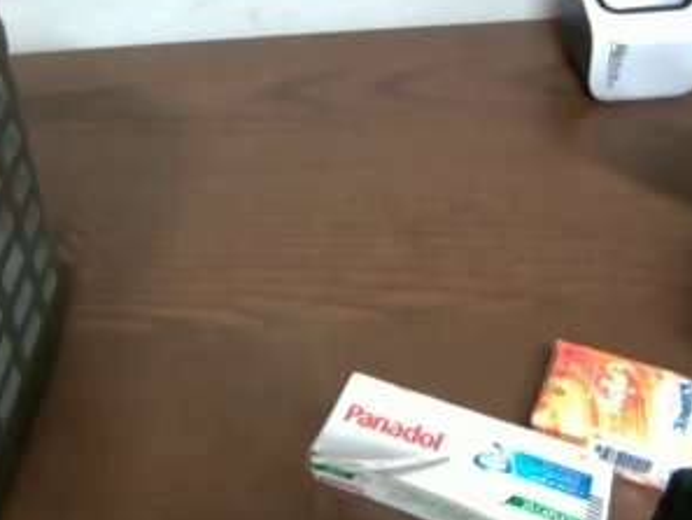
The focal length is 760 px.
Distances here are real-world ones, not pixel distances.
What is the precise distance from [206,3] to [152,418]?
0.400 m

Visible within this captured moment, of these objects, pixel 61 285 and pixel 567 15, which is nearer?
pixel 61 285

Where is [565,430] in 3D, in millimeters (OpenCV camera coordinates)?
(100, 78, 355)

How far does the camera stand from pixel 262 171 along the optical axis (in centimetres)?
53.1

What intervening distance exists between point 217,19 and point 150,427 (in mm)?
403

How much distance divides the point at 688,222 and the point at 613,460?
197 mm

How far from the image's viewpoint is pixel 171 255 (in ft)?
1.554

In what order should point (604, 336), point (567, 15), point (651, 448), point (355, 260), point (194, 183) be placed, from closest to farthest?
1. point (651, 448)
2. point (604, 336)
3. point (355, 260)
4. point (194, 183)
5. point (567, 15)

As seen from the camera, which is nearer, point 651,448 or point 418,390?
point 651,448

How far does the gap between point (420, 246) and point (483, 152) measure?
10.5 cm

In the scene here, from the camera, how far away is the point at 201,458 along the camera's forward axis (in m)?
0.373

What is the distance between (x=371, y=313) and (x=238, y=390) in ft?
0.292

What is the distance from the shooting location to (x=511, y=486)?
0.334 m

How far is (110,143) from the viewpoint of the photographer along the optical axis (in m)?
0.562

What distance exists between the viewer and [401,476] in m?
0.339

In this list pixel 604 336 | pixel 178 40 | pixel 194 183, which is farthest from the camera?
pixel 178 40

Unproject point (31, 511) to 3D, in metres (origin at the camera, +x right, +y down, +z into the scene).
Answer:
(-0.149, 0.119, 0.353)

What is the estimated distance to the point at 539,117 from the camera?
1.855 feet

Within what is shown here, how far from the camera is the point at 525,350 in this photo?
417mm

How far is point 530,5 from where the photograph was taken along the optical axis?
663mm

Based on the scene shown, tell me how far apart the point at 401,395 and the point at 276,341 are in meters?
0.088

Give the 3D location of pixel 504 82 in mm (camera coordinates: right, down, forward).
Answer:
(124, -140, 600)

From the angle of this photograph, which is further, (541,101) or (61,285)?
(541,101)
